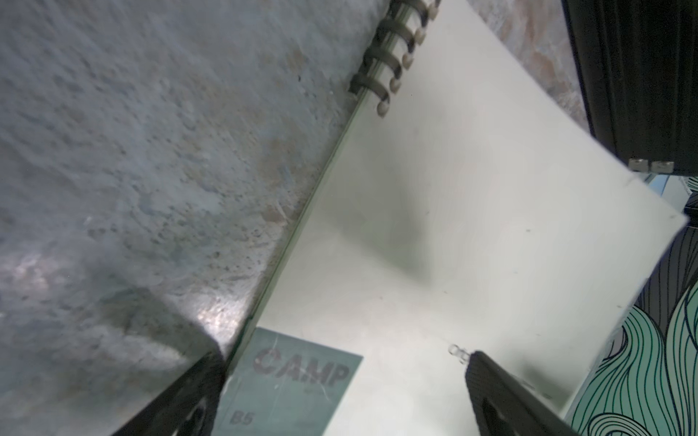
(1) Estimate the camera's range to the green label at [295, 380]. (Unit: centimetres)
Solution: It's about 10.9 cm away.
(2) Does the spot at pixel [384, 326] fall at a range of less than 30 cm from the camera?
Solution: Yep
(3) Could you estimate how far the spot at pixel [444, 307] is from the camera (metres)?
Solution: Roughly 0.127 m.
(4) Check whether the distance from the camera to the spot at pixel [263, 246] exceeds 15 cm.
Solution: Nope
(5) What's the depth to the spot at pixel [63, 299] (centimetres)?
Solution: Approximately 6.8 cm.
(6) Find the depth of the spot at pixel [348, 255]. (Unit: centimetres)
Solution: Roughly 10.7 cm.
